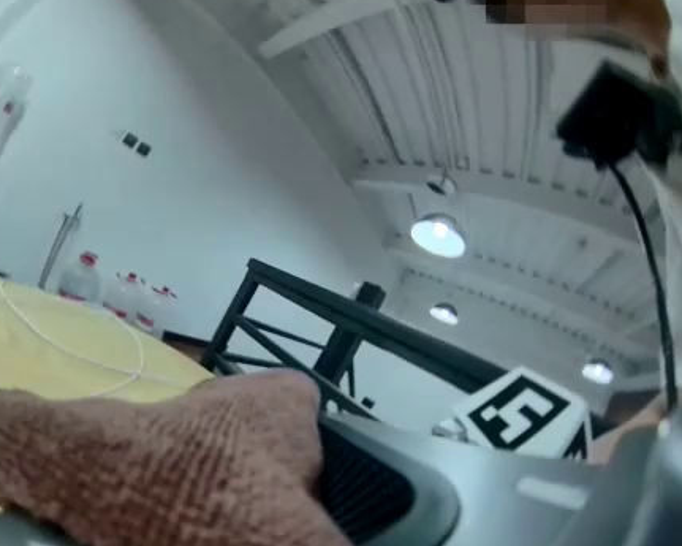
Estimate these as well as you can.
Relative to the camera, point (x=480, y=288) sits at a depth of 14.4ft.
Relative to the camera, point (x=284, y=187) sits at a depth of 7.3ft.
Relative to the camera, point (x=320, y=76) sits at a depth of 6.3ft.
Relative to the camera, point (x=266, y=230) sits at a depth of 7.2ft.
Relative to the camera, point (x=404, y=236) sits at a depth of 13.8ft.
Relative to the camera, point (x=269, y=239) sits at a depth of 7.4ft.
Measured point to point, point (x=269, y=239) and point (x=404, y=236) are 8.7ft apart.
